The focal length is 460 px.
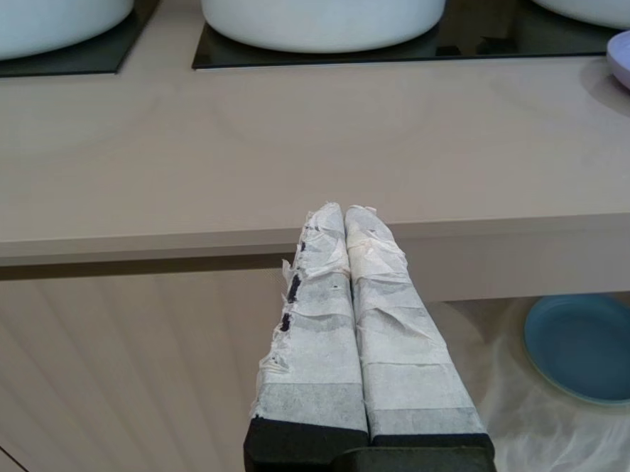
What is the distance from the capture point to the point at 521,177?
14.48 inches

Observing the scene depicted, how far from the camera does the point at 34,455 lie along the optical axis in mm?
523

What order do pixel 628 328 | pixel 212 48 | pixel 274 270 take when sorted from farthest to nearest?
pixel 628 328
pixel 212 48
pixel 274 270

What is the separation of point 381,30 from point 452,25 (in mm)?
140

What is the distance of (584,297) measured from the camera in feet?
2.526

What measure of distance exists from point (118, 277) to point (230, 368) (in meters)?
0.139

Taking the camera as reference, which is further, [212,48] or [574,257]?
[212,48]

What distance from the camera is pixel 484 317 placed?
788 mm

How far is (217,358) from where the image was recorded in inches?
16.07

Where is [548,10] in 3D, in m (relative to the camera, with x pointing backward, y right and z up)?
(-0.639, 0.314, 0.304)

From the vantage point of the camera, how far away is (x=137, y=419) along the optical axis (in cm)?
47.5

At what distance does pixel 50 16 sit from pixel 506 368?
0.772 meters

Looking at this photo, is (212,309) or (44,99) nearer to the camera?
(212,309)

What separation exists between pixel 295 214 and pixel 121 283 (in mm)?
140

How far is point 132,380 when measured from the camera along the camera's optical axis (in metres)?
0.426

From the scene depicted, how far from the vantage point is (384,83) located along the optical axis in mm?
494

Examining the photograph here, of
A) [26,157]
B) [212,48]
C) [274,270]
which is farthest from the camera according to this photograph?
[212,48]

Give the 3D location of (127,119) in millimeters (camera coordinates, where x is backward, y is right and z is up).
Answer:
(-438, -177, 110)

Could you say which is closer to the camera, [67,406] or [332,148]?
[332,148]

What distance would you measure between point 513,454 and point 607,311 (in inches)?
11.35

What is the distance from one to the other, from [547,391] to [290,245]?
0.552 metres

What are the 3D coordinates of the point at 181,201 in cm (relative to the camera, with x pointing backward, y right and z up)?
(-34.4, -9.9, 2.5)

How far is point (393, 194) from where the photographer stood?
0.351 m
